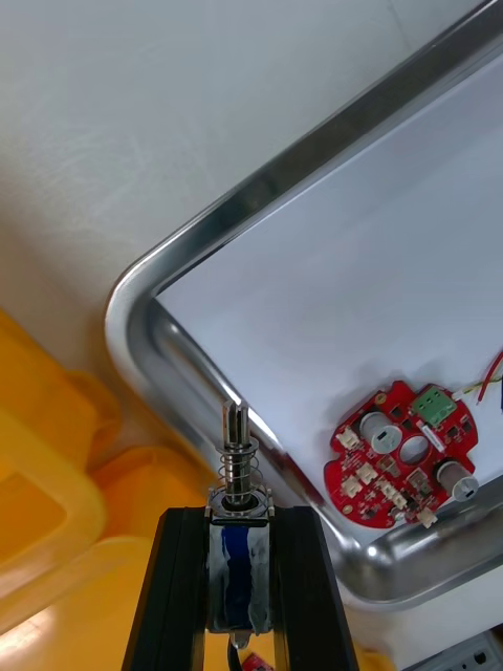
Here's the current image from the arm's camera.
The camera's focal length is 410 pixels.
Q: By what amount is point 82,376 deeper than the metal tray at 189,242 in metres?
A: Around 0.043 meters
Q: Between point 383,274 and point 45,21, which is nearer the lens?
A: Point 45,21
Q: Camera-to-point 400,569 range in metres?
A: Around 0.251 meters
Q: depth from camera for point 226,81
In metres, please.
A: Around 0.161 meters
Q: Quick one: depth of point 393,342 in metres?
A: Around 0.207 meters
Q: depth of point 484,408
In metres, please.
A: Around 0.227 meters
